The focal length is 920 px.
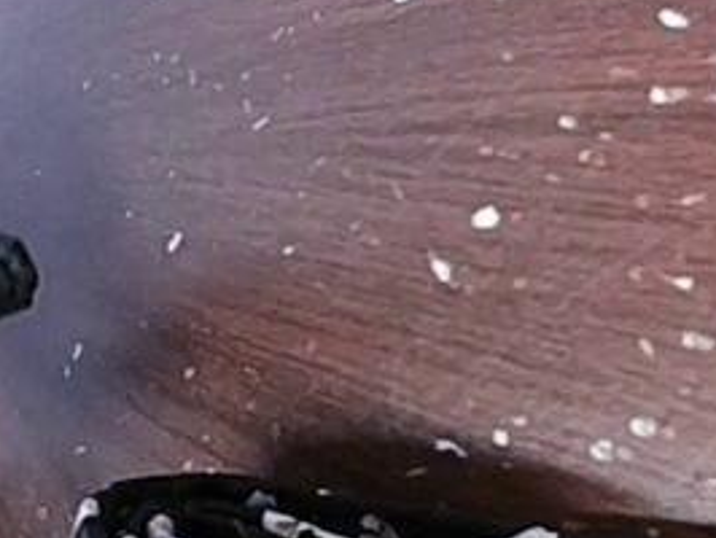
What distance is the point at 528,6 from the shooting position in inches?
4.62

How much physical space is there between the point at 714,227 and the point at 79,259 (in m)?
0.166

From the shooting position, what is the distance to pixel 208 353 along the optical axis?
0.546 ft

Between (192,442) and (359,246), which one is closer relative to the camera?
(359,246)

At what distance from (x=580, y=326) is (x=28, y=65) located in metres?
0.228

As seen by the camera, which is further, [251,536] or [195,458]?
[195,458]

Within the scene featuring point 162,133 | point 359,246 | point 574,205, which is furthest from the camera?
point 162,133

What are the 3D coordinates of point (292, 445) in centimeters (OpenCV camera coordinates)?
(-1.1, 2.8, 14.4)

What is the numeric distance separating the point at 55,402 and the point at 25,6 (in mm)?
147

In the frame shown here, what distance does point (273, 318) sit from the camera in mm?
153

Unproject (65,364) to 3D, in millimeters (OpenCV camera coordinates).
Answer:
(-73, 24, 219)

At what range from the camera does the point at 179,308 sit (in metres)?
0.177

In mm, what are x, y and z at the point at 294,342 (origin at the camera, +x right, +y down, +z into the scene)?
(-10, 12, 147)

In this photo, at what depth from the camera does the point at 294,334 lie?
0.147 metres

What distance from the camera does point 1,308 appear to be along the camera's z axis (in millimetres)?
192

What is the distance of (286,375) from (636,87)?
0.242 ft

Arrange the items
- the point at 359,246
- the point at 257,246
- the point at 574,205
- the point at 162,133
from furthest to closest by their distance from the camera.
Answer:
the point at 162,133, the point at 257,246, the point at 359,246, the point at 574,205

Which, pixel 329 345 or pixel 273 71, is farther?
pixel 273 71

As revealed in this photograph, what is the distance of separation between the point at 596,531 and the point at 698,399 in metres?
0.020

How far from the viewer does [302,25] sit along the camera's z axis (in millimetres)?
158

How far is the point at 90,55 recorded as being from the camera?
0.235 metres

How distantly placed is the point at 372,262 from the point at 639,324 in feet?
0.154

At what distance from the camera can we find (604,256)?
0.104 metres
